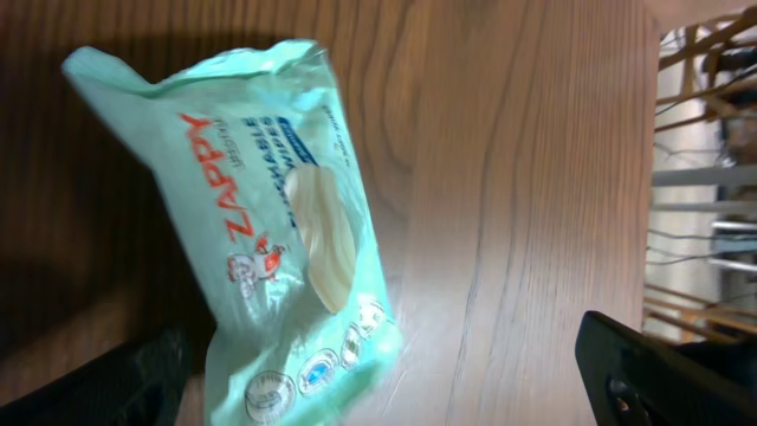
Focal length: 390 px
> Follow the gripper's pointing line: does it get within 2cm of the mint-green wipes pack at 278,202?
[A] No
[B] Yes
[A]
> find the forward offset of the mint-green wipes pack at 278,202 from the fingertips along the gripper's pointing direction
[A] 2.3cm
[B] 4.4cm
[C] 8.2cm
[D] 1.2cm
[A]
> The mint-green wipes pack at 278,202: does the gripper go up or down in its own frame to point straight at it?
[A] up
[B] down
[A]
